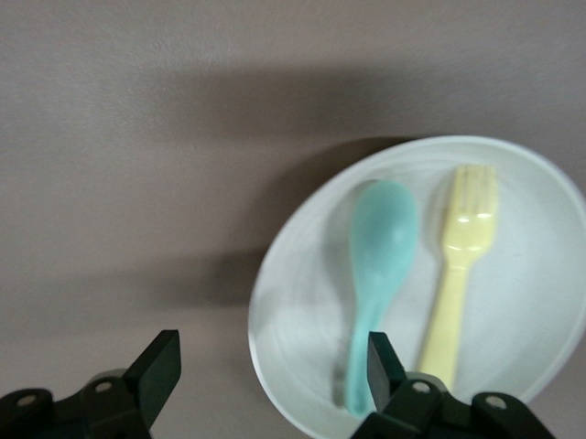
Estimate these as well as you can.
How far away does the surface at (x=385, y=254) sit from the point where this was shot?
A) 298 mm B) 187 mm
B) 187 mm
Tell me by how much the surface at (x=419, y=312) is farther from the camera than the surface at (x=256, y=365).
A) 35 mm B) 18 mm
A) 35 mm
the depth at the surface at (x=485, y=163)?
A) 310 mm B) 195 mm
B) 195 mm
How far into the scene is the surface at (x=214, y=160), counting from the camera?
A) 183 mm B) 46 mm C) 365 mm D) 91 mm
A) 183 mm
